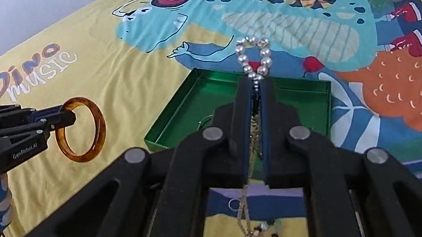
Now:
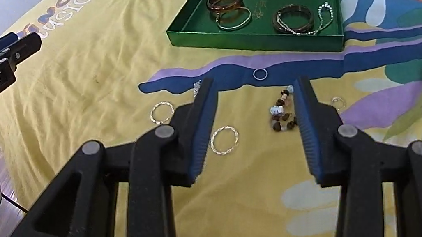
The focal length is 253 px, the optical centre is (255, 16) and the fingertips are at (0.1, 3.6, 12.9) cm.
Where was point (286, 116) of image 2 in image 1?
out of view
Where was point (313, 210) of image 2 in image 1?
out of view
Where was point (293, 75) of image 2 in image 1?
[268, 212]
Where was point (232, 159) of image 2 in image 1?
out of view
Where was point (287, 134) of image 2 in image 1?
out of view
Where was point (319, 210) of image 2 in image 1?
out of view
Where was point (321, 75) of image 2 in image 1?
[297, 214]
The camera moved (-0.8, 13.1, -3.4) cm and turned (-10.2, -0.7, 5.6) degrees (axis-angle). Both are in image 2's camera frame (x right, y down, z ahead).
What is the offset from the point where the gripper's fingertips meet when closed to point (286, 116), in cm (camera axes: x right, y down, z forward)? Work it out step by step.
Same point in image 1: out of view, so can't triangulate
Depth by eye ≈ 29.7 cm
Right of the camera ≈ 3.8 cm
Down from the camera ≈ 12.5 cm
Offset = (right, down, depth) - fingertips = (3.8, 12.5, 29.7) - (0.1, 3.6, 12.9) = (3.7, 8.9, 16.8) cm
If I closed now, would that point be between the fingertips? no
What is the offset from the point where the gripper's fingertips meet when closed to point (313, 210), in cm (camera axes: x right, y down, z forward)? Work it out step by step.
Same point in image 1: out of view, so can't triangulate
Depth by eye ≈ 19.3 cm
Right of the camera ≈ 5.8 cm
Down from the camera ≈ 19.5 cm
Offset = (right, down, depth) - fingertips = (5.8, 19.5, 19.3) - (0.1, 3.6, 12.9) = (5.7, 15.9, 6.4) cm
If I closed now, would that point be between the fingertips? no
